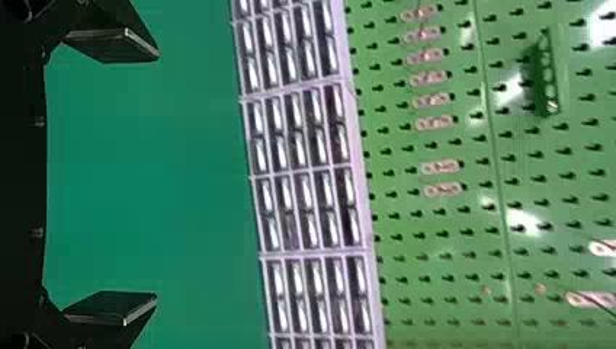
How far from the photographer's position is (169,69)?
468mm

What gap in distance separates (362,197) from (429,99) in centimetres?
27.1

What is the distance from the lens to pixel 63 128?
0.995 feet

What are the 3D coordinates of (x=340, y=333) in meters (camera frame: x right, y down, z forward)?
(0.061, 0.308, 0.615)

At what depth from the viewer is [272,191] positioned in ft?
2.118

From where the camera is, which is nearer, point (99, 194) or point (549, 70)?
point (99, 194)

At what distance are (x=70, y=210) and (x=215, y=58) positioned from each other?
395 millimetres

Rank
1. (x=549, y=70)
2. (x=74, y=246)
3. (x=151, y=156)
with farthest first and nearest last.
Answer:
(x=549, y=70)
(x=151, y=156)
(x=74, y=246)

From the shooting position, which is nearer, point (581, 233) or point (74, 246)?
point (74, 246)

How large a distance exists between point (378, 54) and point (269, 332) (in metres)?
0.664

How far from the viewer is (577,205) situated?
623 mm

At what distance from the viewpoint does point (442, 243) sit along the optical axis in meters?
0.699

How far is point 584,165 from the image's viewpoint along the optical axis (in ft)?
2.026

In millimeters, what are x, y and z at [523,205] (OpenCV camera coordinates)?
(448, 59, 651)

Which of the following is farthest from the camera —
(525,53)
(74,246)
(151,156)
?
(525,53)

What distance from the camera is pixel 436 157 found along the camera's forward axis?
2.289 feet

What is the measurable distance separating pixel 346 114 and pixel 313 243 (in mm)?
262

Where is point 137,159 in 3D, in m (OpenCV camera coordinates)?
(-0.214, -0.023, 0.388)

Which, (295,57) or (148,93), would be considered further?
(295,57)

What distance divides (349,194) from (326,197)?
47 mm

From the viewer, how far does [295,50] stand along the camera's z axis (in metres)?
0.625

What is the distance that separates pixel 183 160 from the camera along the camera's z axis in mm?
475

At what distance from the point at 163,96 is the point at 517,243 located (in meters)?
0.728
